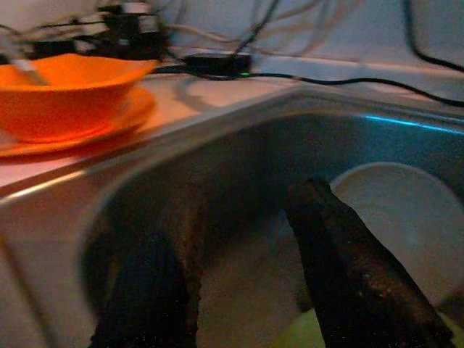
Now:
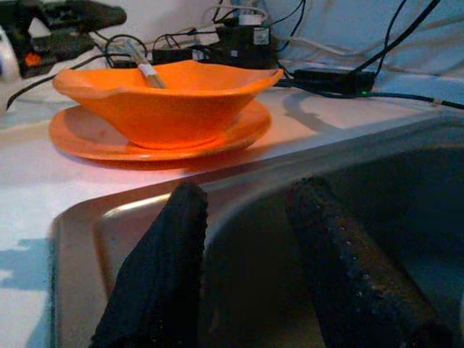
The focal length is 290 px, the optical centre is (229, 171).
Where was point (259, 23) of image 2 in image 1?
[145, 11]
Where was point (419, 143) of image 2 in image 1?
[277, 112]
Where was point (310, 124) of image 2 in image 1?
[194, 105]
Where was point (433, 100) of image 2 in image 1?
[294, 77]
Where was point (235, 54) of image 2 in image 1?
[124, 43]
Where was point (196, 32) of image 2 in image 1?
[78, 22]
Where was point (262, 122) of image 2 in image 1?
[147, 107]
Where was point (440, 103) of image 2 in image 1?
[300, 79]
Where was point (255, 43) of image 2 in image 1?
[142, 31]
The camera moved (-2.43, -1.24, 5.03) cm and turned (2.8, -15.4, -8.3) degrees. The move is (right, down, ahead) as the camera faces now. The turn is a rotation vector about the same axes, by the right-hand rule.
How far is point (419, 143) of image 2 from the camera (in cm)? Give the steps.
Match in image 1: (277, 112)
Lens distortion: small
Corrected for the turn = (277, 112) rotated by (-2.8, 15.4, 8.3) degrees = (370, 136)
Disparity in x = 370 - 419 = -49 px
Pixels from centre = 370 - 229 = 141 px
Depth = (focal length * move right - pixels from centre * move ahead) / disparity = (290 * (-2.43) - 141 * 5.03) / (-49) = (-704.7 - 709.23) / (-49) = -1413.93 / (-49) = 28.9 cm
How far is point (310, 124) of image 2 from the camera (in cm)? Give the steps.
Match in image 1: (194, 105)
Lens distortion: small
Corrected for the turn = (194, 105) rotated by (-2.8, 15.4, 8.3) degrees = (281, 121)
Disparity in x = 281 - 310 = -29 px
Pixels from centre = 281 - 229 = 52 px
Depth = (focal length * move right - pixels from centre * move ahead) / disparity = (290 * (-2.43) - 52 * 5.03) / (-29) = (-704.7 - 261.56) / (-29) = -966.26 / (-29) = 33.3 cm
